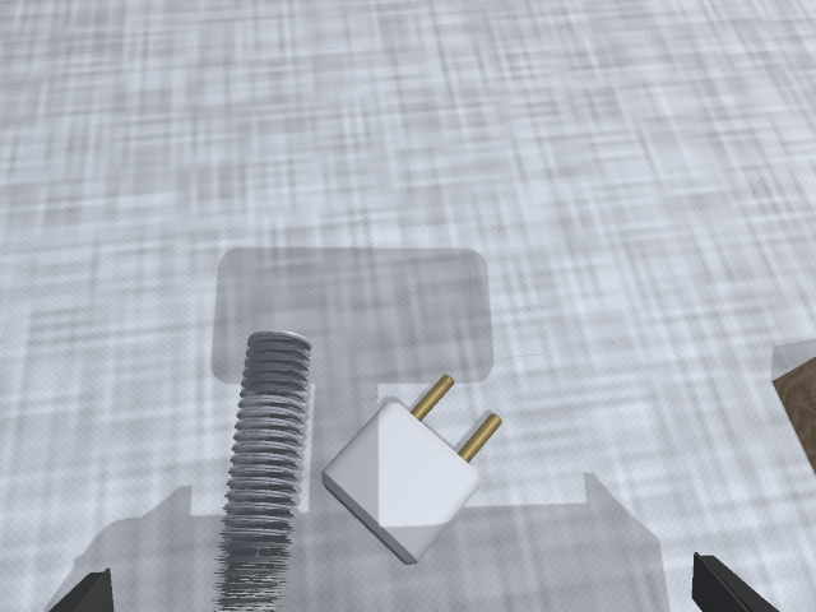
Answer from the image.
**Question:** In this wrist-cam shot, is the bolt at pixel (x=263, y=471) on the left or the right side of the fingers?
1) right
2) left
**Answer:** 2

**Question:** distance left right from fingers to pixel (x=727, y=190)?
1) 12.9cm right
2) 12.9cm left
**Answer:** 1

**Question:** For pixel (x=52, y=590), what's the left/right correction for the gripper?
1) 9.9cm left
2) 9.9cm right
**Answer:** 1

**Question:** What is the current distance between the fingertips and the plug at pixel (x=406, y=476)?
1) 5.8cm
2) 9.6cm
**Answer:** 1

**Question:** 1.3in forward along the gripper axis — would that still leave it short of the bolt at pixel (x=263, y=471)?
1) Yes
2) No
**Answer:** 1

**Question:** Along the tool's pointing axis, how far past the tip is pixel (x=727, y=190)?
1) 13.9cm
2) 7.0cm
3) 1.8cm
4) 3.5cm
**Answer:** 1

